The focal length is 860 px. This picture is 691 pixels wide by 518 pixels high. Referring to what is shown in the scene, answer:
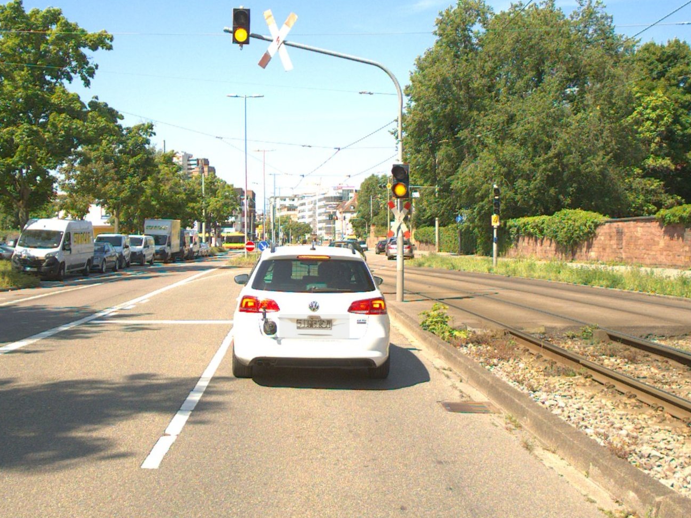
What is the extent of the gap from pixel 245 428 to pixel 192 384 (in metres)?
2.04

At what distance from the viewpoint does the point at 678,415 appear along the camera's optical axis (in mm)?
7772

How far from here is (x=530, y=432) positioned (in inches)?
289

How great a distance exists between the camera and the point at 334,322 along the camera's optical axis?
9.01 meters

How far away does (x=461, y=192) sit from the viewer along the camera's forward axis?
59391 millimetres

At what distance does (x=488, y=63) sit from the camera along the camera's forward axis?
62.6m

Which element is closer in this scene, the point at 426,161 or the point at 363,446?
the point at 363,446

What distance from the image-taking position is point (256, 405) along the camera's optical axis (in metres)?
8.21

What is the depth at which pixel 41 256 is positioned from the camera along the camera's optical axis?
116 feet

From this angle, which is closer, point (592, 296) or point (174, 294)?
point (592, 296)

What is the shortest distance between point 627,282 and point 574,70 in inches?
1620

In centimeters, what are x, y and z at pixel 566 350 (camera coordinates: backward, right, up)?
(-1280, 321, -127)

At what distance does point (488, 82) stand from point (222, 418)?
2518 inches

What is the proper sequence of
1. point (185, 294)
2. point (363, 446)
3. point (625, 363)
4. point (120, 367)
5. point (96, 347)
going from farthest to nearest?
point (185, 294) > point (96, 347) > point (625, 363) > point (120, 367) > point (363, 446)

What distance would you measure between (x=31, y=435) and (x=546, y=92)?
53.3m

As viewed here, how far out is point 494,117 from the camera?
59.3 metres

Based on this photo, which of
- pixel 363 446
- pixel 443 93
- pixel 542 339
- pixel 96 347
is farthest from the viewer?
pixel 443 93

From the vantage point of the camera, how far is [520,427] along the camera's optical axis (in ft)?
24.6

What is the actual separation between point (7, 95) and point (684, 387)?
3376cm

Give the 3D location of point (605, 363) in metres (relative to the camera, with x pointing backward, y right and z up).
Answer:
(-11.26, 3.33, -1.27)

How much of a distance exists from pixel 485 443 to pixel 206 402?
284 centimetres

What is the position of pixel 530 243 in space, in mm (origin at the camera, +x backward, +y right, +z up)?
(-54981, 11594, 912)

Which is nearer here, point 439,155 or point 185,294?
point 185,294
